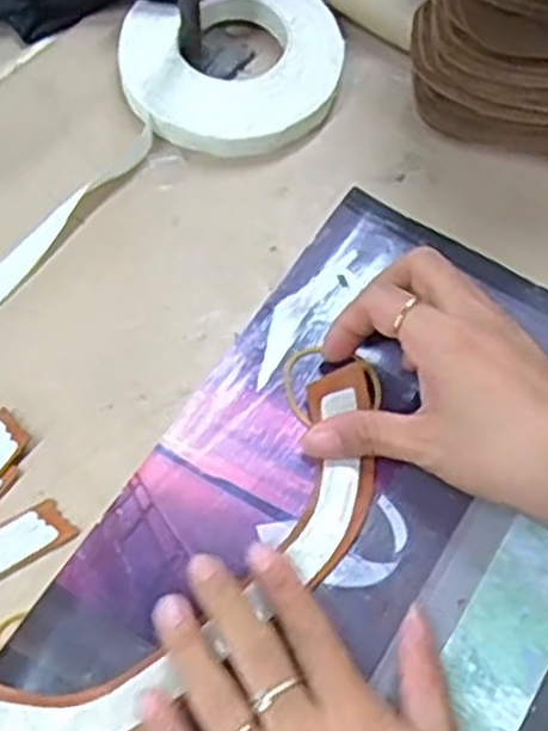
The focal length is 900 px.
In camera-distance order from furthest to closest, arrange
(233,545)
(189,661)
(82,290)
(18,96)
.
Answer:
(18,96) > (82,290) > (233,545) > (189,661)

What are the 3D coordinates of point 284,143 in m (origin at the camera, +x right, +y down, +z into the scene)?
(0.005, -0.115, 0.468)

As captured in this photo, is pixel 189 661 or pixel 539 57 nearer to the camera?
pixel 189 661

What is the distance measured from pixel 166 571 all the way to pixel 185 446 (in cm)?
5.6

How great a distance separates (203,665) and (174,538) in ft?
0.190

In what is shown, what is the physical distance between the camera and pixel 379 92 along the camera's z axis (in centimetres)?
49.3

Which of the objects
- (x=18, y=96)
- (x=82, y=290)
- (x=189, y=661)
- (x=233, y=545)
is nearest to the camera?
(x=189, y=661)

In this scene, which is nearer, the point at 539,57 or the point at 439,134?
the point at 539,57

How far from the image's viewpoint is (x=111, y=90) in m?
0.478

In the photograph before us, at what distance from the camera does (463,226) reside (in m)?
0.457

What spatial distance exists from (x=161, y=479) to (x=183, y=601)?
5.6cm

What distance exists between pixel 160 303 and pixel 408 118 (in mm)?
169

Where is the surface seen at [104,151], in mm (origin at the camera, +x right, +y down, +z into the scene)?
(-87, -111, 463)

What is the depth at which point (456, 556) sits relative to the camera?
15.05 inches

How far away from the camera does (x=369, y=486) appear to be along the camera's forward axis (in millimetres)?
392

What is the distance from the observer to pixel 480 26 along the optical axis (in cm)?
41.3

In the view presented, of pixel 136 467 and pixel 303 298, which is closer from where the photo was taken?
pixel 136 467

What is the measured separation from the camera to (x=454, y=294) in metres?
0.382

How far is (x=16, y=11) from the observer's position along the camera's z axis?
0.496m

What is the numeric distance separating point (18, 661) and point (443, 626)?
0.170 metres

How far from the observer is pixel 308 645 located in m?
0.346

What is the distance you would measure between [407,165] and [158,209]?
13.2 centimetres

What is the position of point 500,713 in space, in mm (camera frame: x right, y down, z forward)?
(88, 135, 354)
